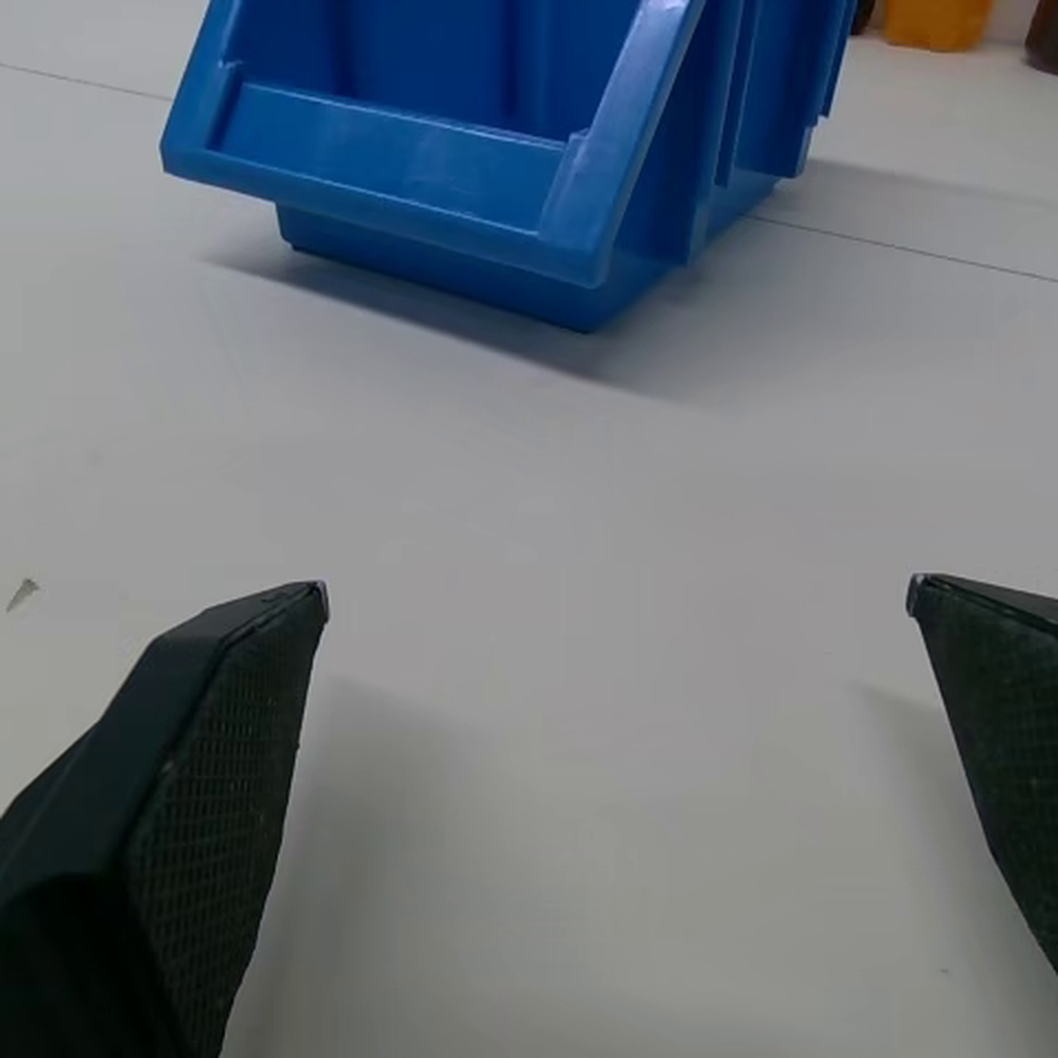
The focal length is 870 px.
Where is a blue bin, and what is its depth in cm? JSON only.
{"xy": [525, 155], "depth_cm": 16.7}
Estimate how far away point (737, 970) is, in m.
0.088
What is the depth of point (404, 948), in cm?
8.9
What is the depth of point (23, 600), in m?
0.127
